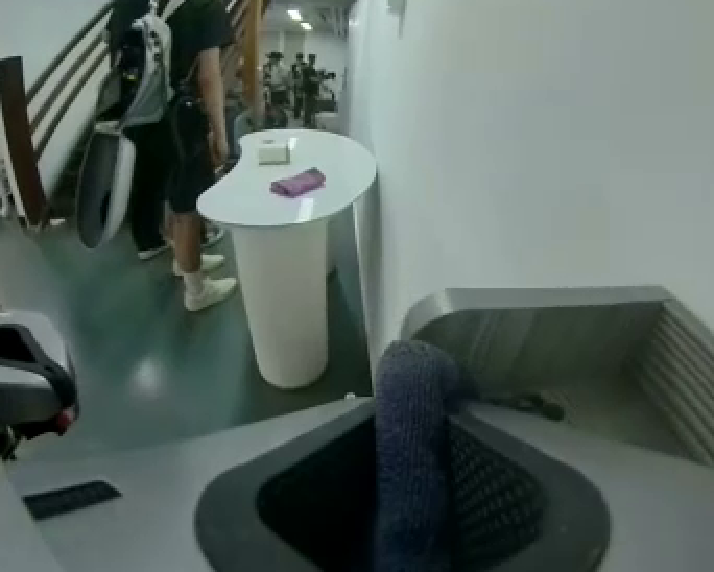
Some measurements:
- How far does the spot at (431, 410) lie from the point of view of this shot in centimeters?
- Roughly 9.0 centimetres
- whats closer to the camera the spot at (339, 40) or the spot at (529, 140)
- The spot at (529, 140)
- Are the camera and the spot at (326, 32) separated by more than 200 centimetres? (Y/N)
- Y
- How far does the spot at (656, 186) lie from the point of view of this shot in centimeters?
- Roughly 11.3 centimetres
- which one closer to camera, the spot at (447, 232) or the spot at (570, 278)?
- The spot at (570, 278)
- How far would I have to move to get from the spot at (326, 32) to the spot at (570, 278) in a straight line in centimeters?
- Roughly 533.8 centimetres
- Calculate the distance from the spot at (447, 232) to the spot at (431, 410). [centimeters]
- Roughly 38.8 centimetres
